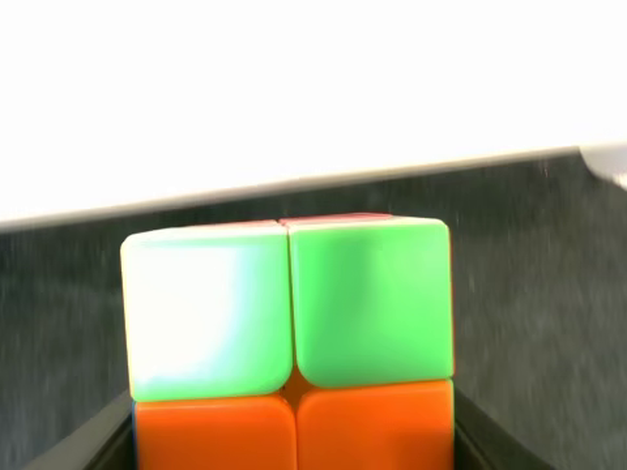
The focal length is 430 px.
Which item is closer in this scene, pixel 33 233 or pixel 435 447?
pixel 435 447

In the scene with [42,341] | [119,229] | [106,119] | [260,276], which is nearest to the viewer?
[260,276]

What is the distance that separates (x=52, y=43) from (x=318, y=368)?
207 mm

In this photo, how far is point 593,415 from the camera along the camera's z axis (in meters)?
0.25

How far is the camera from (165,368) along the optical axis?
0.235 feet

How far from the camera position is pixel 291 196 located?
283 mm

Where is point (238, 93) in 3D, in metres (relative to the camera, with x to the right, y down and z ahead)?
(-0.035, -0.066, 0.200)

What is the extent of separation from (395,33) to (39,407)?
277mm

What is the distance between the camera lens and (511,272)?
0.919 ft

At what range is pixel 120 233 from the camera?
262mm

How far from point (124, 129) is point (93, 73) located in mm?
34

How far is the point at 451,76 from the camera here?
221 millimetres

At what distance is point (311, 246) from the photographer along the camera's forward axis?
0.238 feet

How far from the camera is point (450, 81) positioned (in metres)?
0.22

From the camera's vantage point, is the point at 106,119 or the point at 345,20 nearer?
the point at 106,119

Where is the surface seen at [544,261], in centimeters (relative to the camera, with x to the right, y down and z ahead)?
(15.1, 1.8, 28.5)

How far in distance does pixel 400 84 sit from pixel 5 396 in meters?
0.27

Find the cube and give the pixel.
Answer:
(285,333)
